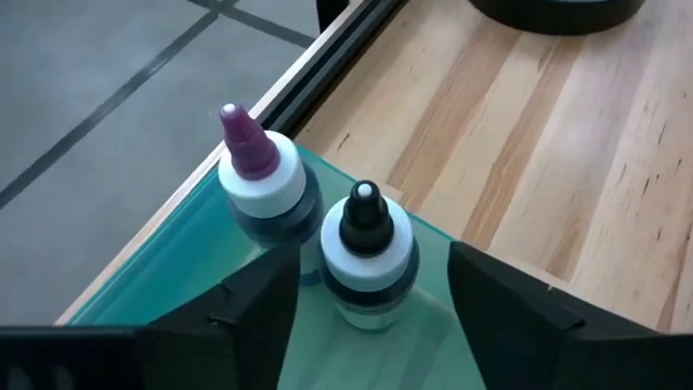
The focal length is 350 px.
Q1. Robot, how far are your fingertips from the cap @ [253, 151] (centimetres)?
A1. The gap from the gripper tips to the cap @ [253, 151] is around 5.2 centimeters.

Q2. Robot, how far are your fingertips from the bottle @ [267, 180] (centimetres)?
A2. The gap from the gripper tips to the bottle @ [267, 180] is around 4.5 centimeters.

